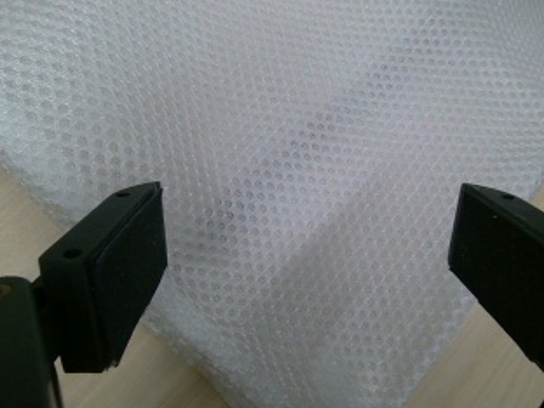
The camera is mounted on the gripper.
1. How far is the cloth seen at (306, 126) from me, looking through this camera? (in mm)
144 mm
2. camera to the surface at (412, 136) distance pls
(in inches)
6.0 in
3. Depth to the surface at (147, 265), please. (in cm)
8.8 cm
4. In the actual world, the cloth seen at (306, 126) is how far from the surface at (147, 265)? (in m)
0.083 m
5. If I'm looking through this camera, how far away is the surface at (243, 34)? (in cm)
15.4 cm
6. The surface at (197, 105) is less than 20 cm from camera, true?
yes
